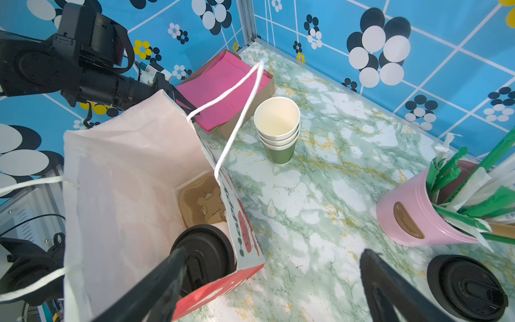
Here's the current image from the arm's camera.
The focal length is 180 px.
Distance from the end of the fingers to the pink cup, please. Roughly is fine. Say it as you would aloud. two hundred ninety-five millimetres
How much must you move, and which ways, to put your fingers on the black lid @ x=465, y=287? Roughly is fine. Say it as you would aloud. right: three hundred fourteen millimetres; down: two hundred thirteen millimetres; forward: one hundred eight millimetres
